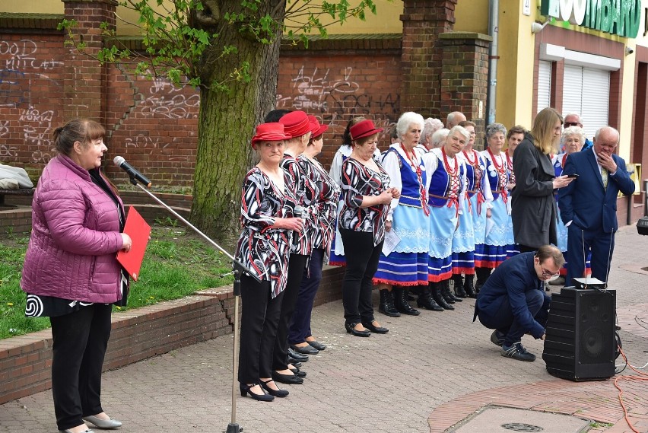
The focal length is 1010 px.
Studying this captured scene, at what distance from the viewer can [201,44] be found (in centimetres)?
1080

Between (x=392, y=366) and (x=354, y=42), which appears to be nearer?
(x=392, y=366)

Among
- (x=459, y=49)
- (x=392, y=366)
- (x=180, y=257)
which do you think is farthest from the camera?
(x=459, y=49)

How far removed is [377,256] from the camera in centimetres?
940

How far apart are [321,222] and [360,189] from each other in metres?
1.19

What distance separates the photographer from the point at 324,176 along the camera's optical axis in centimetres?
806

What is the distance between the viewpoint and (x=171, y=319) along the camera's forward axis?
8.25 meters

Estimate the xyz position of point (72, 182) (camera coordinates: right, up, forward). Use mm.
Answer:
(-1433, 195, 5746)

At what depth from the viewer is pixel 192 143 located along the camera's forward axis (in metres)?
16.5

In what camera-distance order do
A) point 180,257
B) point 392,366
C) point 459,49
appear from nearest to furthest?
point 392,366, point 180,257, point 459,49

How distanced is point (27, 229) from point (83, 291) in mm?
6973

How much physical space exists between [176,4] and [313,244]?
4.05 meters

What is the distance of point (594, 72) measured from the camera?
20.5 m

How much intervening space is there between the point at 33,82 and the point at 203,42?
711 centimetres

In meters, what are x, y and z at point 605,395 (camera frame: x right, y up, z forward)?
(2.08, -1.32, 7.44)

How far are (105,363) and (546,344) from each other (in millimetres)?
3450

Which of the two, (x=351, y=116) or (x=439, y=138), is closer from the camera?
(x=439, y=138)

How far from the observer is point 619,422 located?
666cm

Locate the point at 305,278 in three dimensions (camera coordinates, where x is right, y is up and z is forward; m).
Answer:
(-0.15, -0.49, 7.96)

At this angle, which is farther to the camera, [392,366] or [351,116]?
[351,116]

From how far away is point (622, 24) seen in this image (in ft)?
66.8

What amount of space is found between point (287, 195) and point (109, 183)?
138 cm

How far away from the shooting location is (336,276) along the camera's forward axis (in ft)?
36.6
